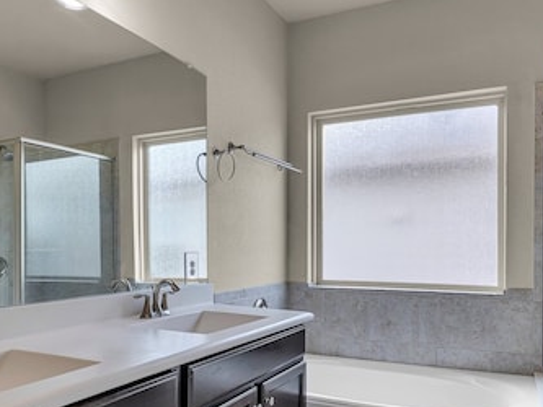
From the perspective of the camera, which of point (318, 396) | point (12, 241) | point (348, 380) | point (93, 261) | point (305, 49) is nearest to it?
point (12, 241)

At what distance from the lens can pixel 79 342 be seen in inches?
53.2

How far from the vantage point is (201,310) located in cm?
201

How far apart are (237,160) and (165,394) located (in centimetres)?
156

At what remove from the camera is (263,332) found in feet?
5.28

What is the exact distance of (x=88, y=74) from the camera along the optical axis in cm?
177

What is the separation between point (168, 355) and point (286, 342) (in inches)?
27.9

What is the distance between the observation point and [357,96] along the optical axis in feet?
9.83

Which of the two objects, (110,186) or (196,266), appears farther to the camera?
(196,266)

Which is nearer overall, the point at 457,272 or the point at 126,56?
the point at 126,56

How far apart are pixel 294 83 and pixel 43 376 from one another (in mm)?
2456

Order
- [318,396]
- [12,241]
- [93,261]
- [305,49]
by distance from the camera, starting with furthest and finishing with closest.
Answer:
1. [305,49]
2. [318,396]
3. [93,261]
4. [12,241]

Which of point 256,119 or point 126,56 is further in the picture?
point 256,119

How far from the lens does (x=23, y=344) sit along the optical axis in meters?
1.32

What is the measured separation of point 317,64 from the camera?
314 centimetres

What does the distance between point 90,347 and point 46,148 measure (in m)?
0.69

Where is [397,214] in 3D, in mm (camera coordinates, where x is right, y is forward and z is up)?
(752, 2897, -73)

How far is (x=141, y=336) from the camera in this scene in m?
1.46

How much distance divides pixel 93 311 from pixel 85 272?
5.6 inches

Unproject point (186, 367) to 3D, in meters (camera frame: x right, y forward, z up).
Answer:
(-0.23, 1.25, -0.44)

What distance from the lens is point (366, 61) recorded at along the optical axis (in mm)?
2993

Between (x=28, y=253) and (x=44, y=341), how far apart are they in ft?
0.95

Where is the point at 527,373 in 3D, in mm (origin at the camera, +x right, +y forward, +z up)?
(1333, 2422, -891)
